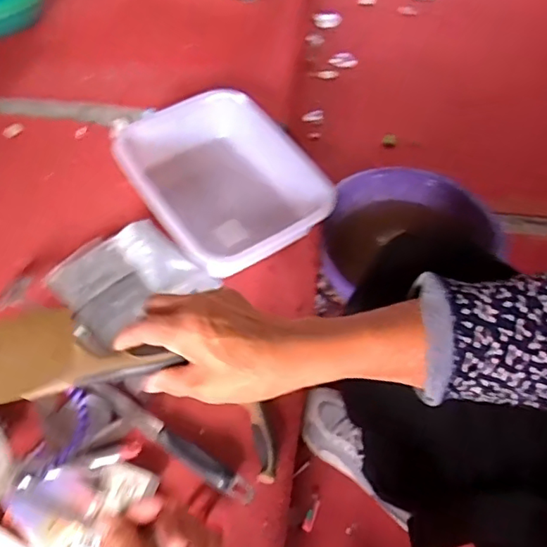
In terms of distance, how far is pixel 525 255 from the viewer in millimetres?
962

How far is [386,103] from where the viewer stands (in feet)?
4.295

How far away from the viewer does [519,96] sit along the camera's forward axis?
1382 millimetres

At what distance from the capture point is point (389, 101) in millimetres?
1312

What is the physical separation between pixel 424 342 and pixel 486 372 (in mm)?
44

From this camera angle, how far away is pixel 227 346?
343 mm

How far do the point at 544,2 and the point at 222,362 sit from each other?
1.644 m

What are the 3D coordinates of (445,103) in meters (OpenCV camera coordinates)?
(0.410, -0.410, 1.364)

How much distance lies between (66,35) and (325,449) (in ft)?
2.807

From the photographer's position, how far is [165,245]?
0.720 meters

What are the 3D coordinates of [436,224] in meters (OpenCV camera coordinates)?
(0.277, -0.083, 0.967)

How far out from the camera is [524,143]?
4.305 feet

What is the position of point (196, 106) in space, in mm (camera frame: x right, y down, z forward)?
(-119, -249, 817)

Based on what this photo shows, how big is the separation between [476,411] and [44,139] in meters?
0.762

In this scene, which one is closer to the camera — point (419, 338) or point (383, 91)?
point (419, 338)

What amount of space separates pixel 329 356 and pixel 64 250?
54.4 centimetres

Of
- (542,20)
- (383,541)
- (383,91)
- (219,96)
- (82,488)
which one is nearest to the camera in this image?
(82,488)

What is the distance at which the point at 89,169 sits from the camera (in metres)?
0.826

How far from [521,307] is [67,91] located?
0.873 meters

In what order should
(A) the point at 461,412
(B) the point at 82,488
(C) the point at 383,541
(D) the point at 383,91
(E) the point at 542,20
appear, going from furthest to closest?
(E) the point at 542,20, (D) the point at 383,91, (C) the point at 383,541, (B) the point at 82,488, (A) the point at 461,412

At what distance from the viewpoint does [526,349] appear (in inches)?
13.87

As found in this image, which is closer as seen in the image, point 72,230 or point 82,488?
point 82,488

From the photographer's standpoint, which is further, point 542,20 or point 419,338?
point 542,20
